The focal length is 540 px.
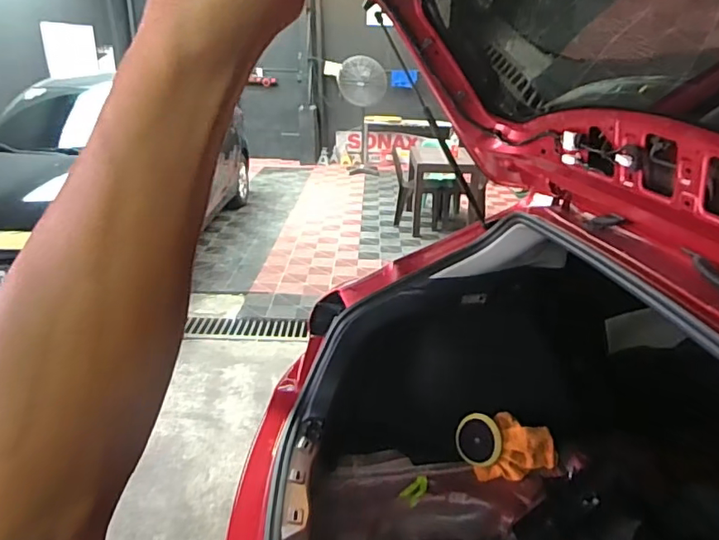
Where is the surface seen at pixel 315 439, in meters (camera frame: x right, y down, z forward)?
(-0.123, 0.476, 1.505)

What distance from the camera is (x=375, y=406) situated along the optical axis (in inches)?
65.28

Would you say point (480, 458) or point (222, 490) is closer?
point (480, 458)

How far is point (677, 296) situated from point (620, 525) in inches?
30.09

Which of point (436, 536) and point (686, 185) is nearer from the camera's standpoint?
point (686, 185)

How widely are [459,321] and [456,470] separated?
1.469 feet

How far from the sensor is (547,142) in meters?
1.189

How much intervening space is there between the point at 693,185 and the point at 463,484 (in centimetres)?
113.0

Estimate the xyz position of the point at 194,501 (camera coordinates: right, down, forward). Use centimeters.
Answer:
(-69.8, 98.1, 227.1)

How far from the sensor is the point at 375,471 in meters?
1.647

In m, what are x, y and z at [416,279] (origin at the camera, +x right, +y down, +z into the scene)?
(0.163, 0.027, 1.527)

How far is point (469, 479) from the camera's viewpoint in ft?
5.243

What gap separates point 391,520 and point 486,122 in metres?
1.120

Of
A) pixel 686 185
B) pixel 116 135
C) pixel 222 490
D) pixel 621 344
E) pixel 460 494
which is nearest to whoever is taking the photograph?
pixel 116 135

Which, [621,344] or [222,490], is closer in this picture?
[621,344]

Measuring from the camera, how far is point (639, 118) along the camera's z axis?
0.859 meters

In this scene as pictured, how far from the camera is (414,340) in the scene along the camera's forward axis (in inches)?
64.03

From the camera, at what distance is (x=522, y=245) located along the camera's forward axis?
145.7 centimetres

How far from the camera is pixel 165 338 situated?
0.245 m

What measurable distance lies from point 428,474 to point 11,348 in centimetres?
157.6

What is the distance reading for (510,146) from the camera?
130.8 cm

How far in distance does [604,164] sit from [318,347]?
3.126 feet

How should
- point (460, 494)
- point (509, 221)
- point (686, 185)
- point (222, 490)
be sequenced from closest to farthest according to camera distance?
point (686, 185) < point (509, 221) < point (460, 494) < point (222, 490)
